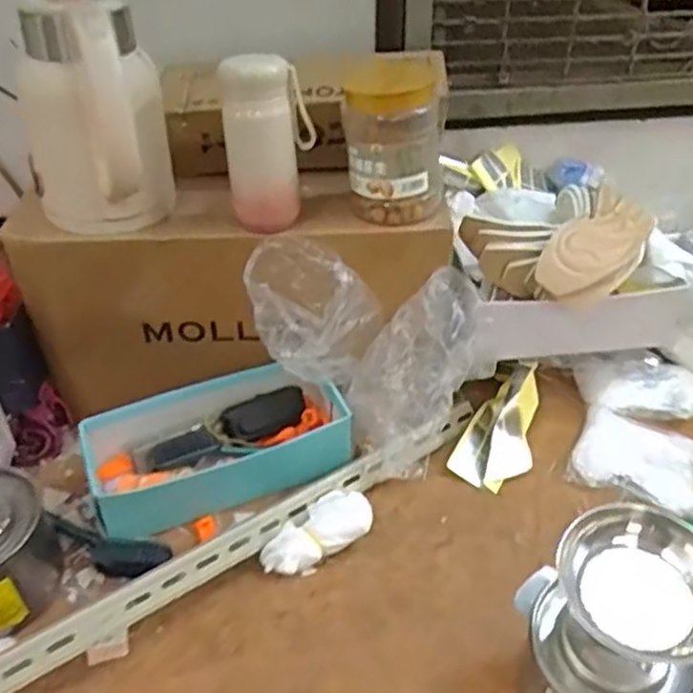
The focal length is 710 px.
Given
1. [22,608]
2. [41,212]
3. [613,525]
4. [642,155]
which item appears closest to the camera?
[613,525]

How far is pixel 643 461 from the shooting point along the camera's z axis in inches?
34.64

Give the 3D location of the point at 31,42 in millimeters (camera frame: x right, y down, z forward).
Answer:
(-306, -296, 694)

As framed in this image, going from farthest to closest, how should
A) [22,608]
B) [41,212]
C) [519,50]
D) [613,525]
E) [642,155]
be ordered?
[642,155]
[519,50]
[41,212]
[22,608]
[613,525]

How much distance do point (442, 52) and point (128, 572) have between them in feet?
2.304

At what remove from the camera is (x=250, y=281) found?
2.513 feet

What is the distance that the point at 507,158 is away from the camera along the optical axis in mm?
1004

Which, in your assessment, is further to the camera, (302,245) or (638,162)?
(638,162)

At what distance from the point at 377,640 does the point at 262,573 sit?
0.138m

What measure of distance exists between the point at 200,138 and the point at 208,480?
0.403m

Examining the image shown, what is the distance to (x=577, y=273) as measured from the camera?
0.765 meters

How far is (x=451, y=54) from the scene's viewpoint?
0.888 meters

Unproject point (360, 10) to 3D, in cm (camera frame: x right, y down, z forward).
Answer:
(2.3, -54.9, 116.6)

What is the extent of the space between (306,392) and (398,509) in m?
0.189

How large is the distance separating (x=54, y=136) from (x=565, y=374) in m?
0.707

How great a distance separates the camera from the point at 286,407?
2.921 feet

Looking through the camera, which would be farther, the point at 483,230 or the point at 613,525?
the point at 483,230

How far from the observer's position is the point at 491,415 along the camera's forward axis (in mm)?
909

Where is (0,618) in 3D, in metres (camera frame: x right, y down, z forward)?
(-0.348, 0.273, 0.716)

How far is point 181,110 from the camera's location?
0.855 meters

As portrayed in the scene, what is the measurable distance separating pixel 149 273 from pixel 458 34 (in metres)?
0.491

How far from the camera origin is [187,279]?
962 mm

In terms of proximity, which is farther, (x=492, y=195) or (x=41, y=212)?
(x=492, y=195)
